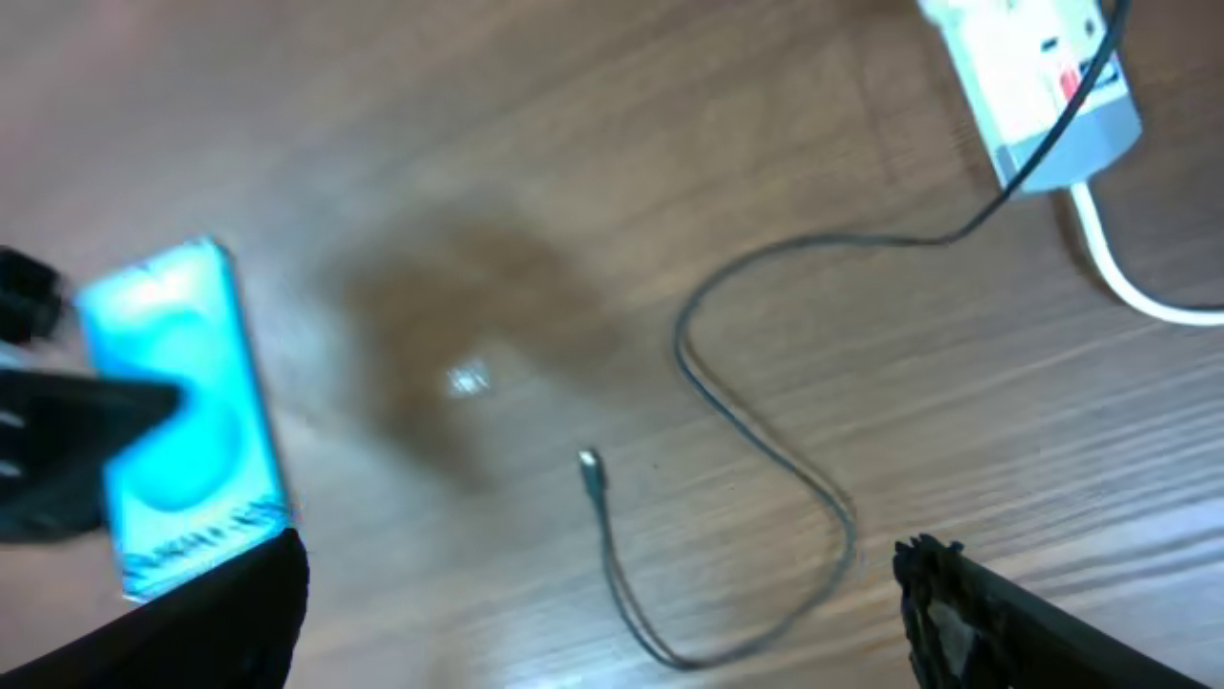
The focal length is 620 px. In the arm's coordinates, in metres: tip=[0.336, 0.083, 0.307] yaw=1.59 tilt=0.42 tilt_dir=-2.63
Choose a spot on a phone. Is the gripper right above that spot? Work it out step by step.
Phone: pixel (197, 498)
Spot straight below the gripper: (707, 368)
Gap right in the picture: about -0.187 m
Gap up in the picture: about -0.037 m
Picture right, in the arm's axes = (cos(yaw), sin(yaw)) = (cos(1.59), sin(1.59)) = (-0.019, 1.000)
Picture up, in the arm's axes = (-sin(yaw), cos(yaw)) = (-1.000, -0.019)
Move = gap right * picture right + gap up * picture up = -0.187 * (-0.019, 1.000) + (-0.037) * (-1.000, -0.019) = (0.041, -0.186) m
Goal = tip + move = (0.336, 0.083) + (0.041, -0.186) = (0.377, -0.103) m
Length of the move = sqrt(0.041^2 + (-0.186)^2) = 0.190 m
Lined up (within 0.02 m)? 0.190 >= 0.02, so no
